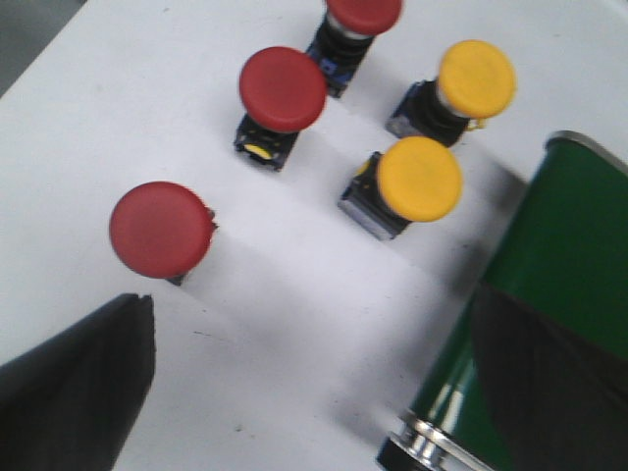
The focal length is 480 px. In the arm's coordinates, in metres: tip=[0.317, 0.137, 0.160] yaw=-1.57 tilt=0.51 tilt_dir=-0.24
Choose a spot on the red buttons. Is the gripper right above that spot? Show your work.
Red buttons: at (283, 88)
Spot straight below the gripper: (268, 311)
Gap right in the image ≈ -0.004 m
Gap up in the image ≈ 0.098 m
Image right, in the arm's axes = (cos(yaw), sin(yaw)) = (cos(-1.57), sin(-1.57)) = (0.001, -1.000)
Image up, in the arm's axes = (-sin(yaw), cos(yaw)) = (1.000, 0.001)
Move = gap right × image right + gap up × image up = -0.004 × (0.001, -1.000) + 0.098 × (1.000, 0.001) = (0.098, 0.004) m
New position = tip + move = (0.317, 0.137) + (0.098, 0.004) = (0.415, 0.141) m
Length of the move = √(0.098² + 0.004²) = 0.098 m
Lined up (within 0.02 m)? 0.098 ≥ 0.02, so no
